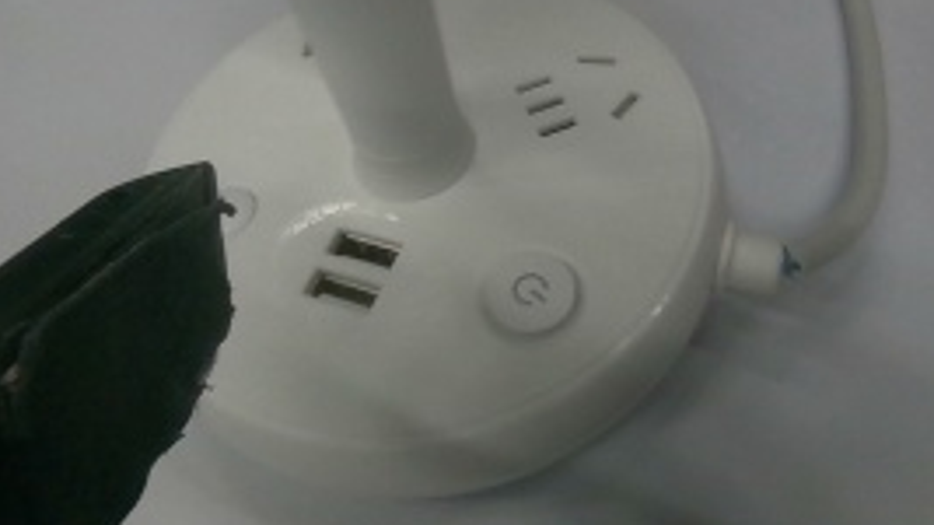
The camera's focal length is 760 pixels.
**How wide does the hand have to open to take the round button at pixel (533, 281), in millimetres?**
I'd put it at 16 millimetres.

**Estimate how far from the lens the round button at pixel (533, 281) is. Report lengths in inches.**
About 5.1 inches.

